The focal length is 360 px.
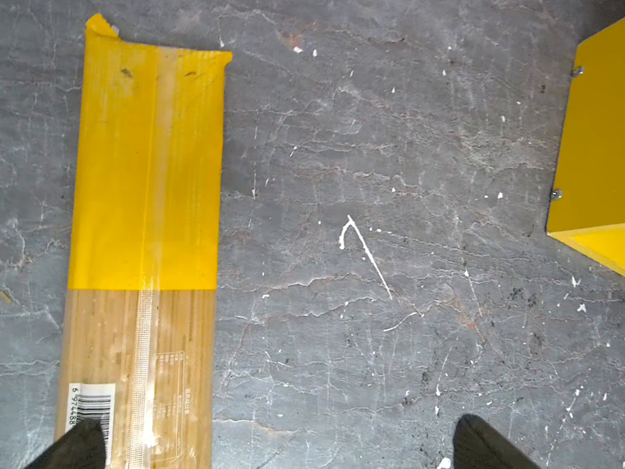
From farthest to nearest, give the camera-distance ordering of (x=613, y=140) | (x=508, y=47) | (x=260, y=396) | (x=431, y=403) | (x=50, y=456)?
1. (x=508, y=47)
2. (x=613, y=140)
3. (x=431, y=403)
4. (x=260, y=396)
5. (x=50, y=456)

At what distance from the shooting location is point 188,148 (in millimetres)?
213

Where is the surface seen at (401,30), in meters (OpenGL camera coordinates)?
(0.075, 0.164, -0.317)

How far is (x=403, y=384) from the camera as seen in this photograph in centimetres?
28.2

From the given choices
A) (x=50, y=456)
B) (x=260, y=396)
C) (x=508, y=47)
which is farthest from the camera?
(x=508, y=47)

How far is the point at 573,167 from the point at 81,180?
40.4 cm

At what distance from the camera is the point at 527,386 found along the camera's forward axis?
0.33 metres

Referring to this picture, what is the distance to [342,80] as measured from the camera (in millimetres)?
289

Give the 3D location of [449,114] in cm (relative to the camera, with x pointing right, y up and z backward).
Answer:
(11.8, 9.8, -32.7)

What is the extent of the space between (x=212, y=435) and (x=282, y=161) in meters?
0.18

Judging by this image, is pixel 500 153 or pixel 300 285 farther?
pixel 500 153

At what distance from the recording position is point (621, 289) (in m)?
0.39

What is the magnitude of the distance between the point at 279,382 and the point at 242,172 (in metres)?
0.14

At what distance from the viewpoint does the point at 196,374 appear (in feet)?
0.68

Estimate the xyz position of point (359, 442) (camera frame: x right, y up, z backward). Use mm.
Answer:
(32, -141, -263)

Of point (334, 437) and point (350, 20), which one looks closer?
point (334, 437)

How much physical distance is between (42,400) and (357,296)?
210mm

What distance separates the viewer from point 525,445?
0.32 m

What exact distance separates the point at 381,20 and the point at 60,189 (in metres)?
0.28

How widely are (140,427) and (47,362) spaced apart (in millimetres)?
68

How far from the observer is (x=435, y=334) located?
0.978ft

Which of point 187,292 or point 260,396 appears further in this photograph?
point 260,396

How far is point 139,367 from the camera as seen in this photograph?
0.19 metres
